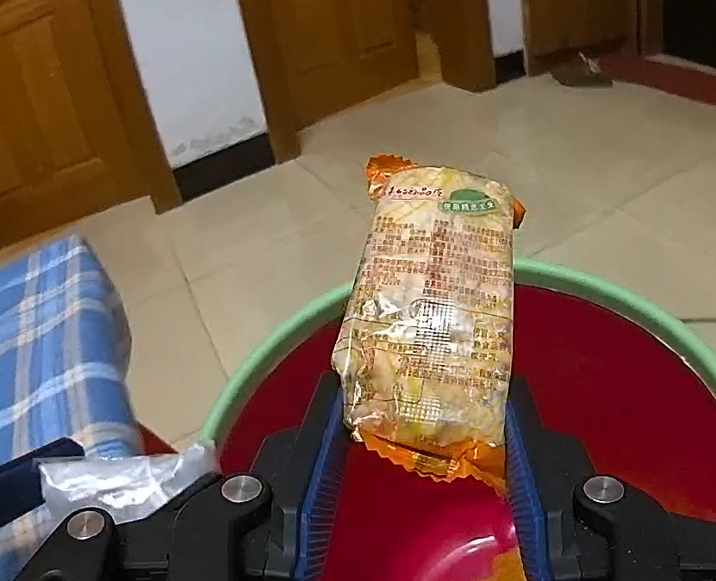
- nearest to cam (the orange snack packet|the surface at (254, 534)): the surface at (254, 534)
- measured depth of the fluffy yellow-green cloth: not in frame
